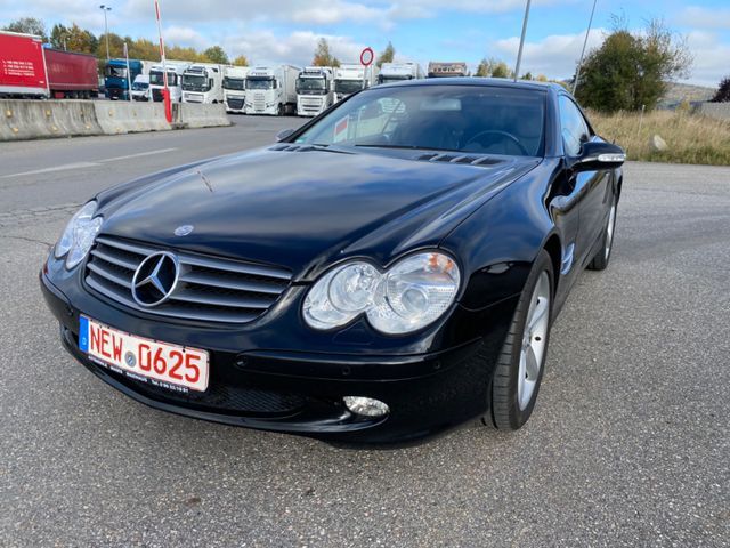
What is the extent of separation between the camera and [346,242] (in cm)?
171

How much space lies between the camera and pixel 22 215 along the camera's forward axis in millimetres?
5488

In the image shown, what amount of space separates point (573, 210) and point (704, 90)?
301ft

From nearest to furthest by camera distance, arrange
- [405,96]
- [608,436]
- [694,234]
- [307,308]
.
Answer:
[307,308] → [608,436] → [405,96] → [694,234]

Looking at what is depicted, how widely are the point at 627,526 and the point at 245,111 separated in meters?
33.5

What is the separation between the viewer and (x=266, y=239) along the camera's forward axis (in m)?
1.77

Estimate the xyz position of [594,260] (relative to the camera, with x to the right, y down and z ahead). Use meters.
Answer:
(1.78, -0.10, 4.36)

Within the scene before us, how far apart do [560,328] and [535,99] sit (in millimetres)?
1289

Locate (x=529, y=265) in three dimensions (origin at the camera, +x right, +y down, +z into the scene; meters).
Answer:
(0.55, -0.03, 1.87)

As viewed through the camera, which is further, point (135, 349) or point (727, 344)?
point (727, 344)

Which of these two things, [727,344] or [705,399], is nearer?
[705,399]

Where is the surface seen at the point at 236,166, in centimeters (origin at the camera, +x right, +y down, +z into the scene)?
(-60, -51, 265)

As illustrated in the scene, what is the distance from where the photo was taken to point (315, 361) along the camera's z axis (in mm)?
1544

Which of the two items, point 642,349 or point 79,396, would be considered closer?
point 79,396

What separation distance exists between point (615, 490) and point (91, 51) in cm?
8810

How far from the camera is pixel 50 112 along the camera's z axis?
44.1 ft

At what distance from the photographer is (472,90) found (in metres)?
3.17

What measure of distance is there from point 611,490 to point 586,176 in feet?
5.90

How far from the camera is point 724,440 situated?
2143mm

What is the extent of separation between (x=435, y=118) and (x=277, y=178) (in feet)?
3.64

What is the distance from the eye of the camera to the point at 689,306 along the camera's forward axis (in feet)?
12.2

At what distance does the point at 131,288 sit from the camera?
1.80 metres

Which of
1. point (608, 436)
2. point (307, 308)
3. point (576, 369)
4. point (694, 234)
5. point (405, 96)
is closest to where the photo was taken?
point (307, 308)
